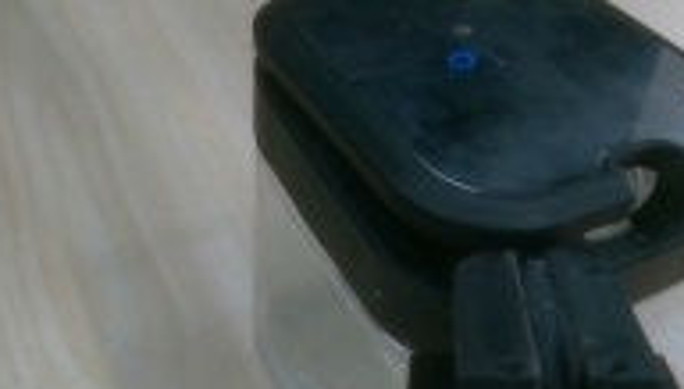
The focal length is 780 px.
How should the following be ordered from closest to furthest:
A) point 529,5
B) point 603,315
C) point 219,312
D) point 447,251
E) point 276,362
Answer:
1. point 603,315
2. point 447,251
3. point 529,5
4. point 276,362
5. point 219,312

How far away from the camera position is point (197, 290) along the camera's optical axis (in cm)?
20.5

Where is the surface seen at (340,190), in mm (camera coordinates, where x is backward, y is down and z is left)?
(-109, 0, 0)

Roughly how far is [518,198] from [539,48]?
0.167ft

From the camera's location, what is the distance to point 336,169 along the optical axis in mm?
116

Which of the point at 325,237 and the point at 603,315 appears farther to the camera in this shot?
the point at 325,237

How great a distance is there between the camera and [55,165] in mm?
231

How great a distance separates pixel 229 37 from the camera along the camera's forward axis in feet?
0.930

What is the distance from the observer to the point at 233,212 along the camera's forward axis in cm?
22.6

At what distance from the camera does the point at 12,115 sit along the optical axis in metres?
0.243

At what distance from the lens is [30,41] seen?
0.268m

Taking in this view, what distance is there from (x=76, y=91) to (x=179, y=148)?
0.039 metres

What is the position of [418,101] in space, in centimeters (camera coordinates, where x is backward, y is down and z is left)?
(-12.1, -1.4, -1.2)

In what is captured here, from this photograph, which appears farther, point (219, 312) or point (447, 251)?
point (219, 312)

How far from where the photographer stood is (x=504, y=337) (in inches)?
2.87

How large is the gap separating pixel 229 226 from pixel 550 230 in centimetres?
14.0

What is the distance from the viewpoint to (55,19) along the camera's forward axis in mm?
277

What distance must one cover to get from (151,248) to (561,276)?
14.8 cm

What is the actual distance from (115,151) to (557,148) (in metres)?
0.157

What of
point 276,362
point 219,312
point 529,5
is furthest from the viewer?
point 219,312

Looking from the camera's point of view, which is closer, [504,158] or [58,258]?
[504,158]

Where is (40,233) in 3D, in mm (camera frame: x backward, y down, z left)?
(-213, 11, 77)
